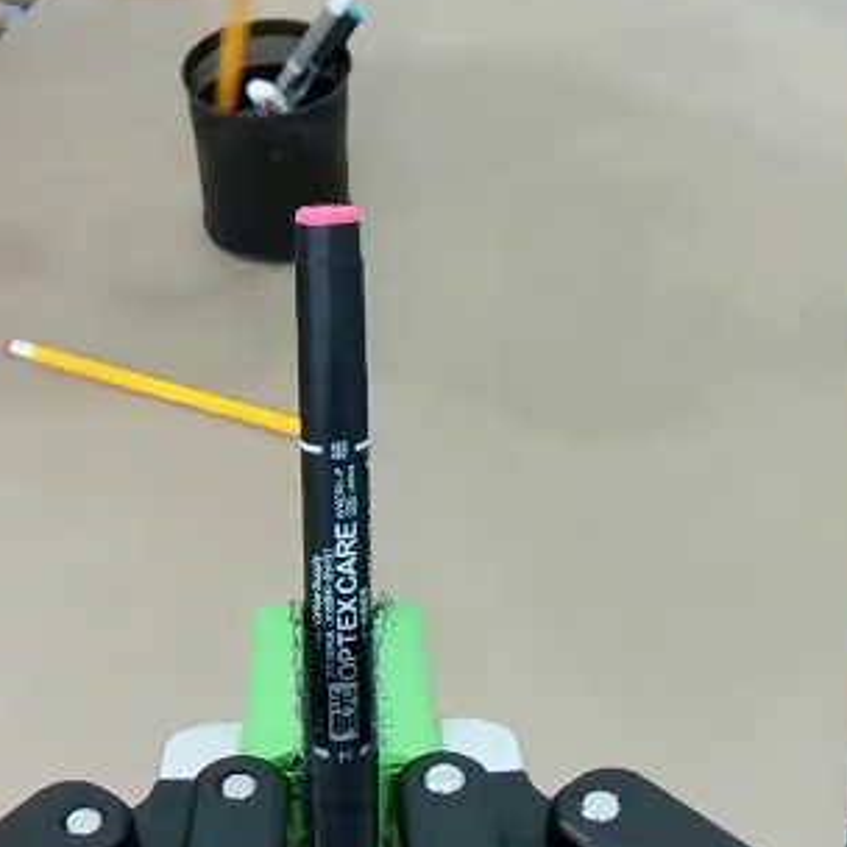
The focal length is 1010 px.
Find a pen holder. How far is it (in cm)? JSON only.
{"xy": [268, 168], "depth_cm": 46.8}
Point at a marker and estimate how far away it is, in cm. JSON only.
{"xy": [330, 266], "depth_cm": 12.3}
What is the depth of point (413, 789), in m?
0.103
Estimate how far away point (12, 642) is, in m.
0.404
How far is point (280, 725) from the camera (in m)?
0.118
